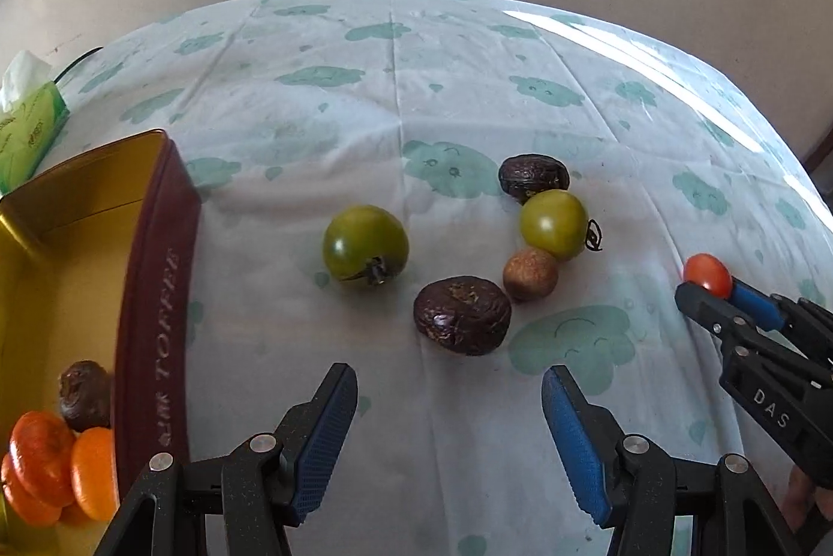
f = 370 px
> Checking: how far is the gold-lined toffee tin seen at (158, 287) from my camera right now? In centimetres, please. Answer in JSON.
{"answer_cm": 11.5}
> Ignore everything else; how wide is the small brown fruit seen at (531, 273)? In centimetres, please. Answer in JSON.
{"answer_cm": 2.5}
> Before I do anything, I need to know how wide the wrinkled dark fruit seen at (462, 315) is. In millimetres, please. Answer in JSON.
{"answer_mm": 38}
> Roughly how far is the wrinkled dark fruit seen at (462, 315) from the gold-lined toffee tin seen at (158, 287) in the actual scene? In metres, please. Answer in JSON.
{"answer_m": 0.124}
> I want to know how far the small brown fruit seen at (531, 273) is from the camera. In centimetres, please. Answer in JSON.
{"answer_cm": 15.8}
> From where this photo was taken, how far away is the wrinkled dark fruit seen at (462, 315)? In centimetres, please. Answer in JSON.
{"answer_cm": 13.5}
